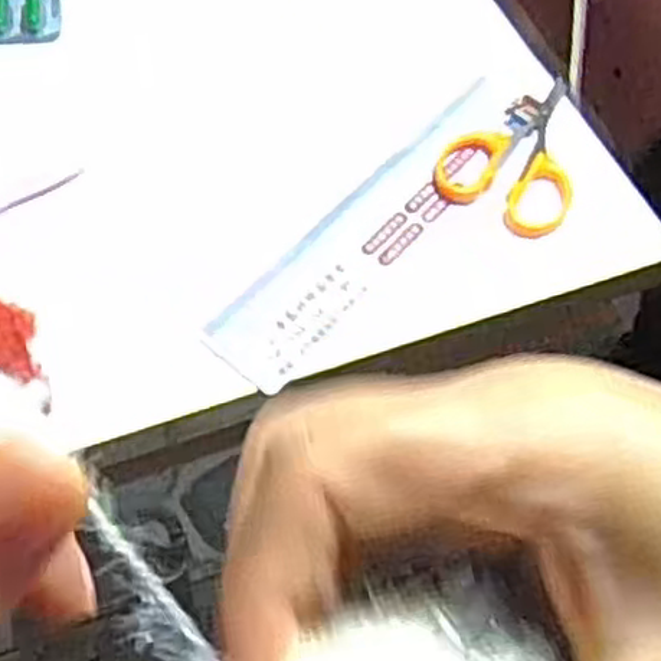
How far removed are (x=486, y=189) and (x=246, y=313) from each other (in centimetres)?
12.0

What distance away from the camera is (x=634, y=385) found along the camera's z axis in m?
0.18

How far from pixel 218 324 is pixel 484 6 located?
0.731 ft

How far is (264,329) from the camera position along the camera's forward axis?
0.37 meters

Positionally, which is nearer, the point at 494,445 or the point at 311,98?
the point at 494,445

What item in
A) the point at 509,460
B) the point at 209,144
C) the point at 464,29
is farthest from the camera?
the point at 464,29

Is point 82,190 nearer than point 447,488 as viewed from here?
No

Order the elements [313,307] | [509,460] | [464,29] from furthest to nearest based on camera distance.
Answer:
[464,29], [313,307], [509,460]

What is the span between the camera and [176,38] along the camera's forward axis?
1.460 ft

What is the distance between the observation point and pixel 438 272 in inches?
15.34

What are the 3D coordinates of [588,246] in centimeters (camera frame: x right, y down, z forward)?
(10.5, -3.5, 40.4)

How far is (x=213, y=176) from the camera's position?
1.324 feet

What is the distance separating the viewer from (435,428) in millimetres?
162

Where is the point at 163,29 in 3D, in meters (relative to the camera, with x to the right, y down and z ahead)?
(-0.080, -0.145, 0.447)

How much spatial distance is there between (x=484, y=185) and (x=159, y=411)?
173mm

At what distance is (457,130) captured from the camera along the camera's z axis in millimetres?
429

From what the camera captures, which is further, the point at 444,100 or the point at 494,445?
the point at 444,100

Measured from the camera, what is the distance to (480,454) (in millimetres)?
161

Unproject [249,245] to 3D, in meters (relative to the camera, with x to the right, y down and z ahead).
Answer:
(-0.033, -0.035, 0.385)

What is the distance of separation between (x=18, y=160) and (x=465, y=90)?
8.14 inches

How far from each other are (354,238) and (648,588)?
252 mm

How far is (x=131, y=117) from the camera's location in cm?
42.4

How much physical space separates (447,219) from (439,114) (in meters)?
0.06
